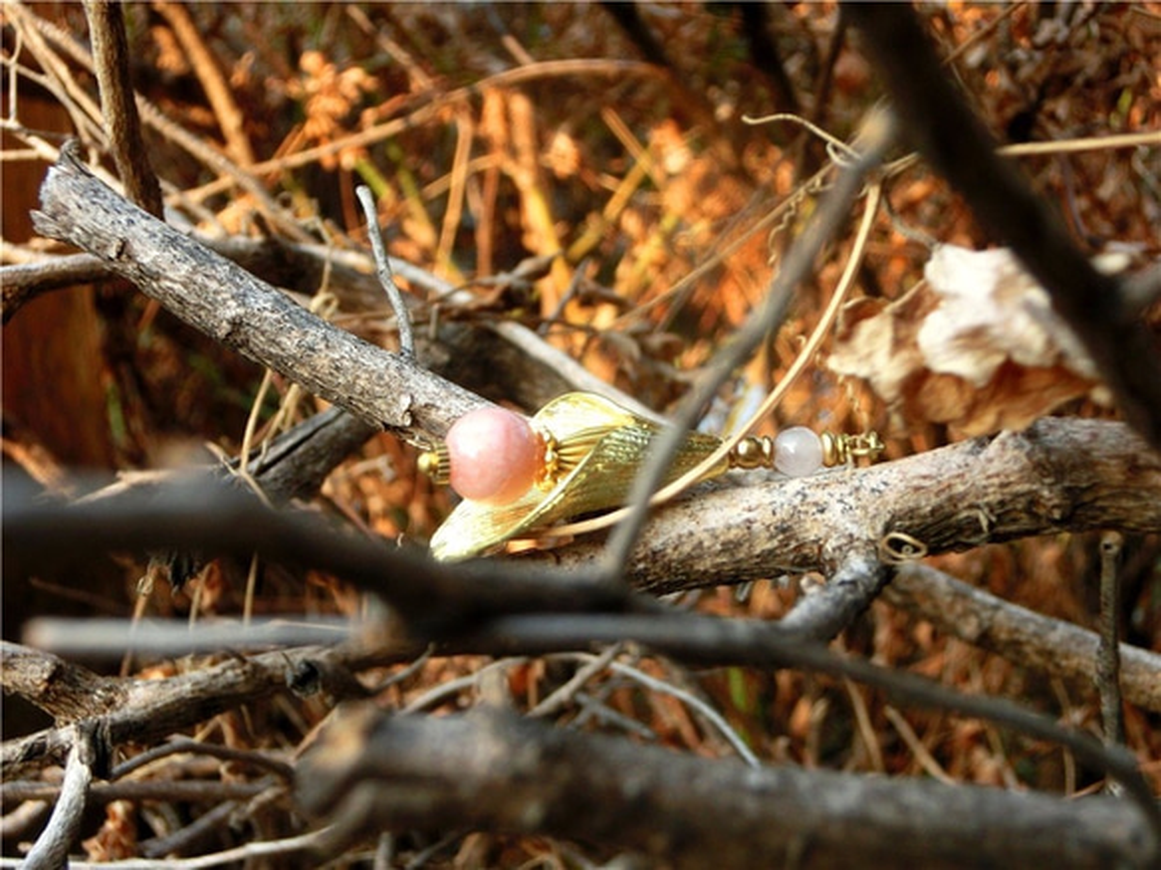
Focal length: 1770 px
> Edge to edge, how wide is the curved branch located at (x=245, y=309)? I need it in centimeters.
That'd be about 1.0cm.
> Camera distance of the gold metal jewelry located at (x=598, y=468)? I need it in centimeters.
About 23.1cm.
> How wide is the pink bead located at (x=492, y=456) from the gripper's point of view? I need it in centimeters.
roughly 1.2cm
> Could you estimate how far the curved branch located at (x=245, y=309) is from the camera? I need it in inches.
9.6in.
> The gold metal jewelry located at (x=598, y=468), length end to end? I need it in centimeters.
Somewhere around 5.9cm.
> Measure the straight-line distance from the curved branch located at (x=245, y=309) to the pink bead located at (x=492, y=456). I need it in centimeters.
Roughly 4.4cm in a straight line.
